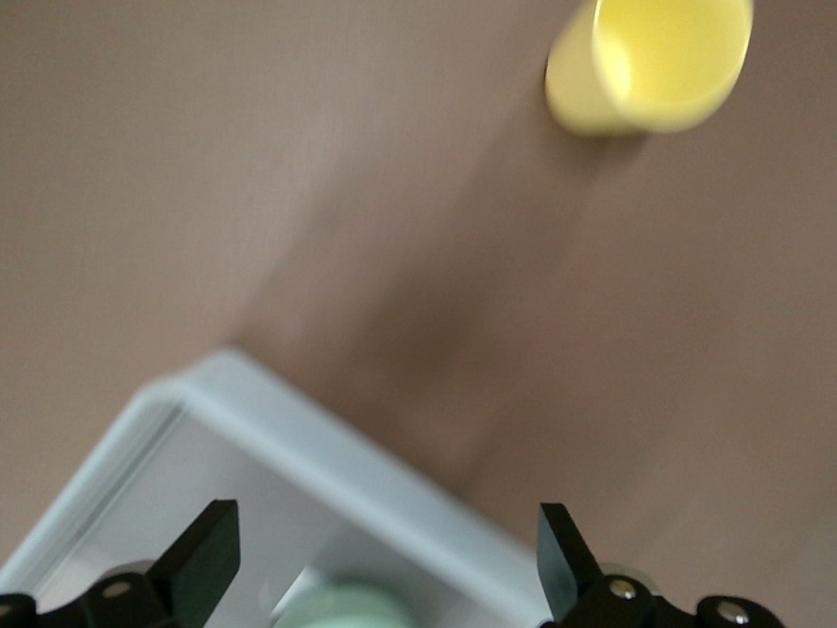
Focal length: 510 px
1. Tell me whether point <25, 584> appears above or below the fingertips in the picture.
below
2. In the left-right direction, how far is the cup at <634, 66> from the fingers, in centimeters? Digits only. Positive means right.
13
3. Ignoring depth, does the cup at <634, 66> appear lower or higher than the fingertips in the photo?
higher
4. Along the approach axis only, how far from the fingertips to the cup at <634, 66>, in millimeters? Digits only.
137
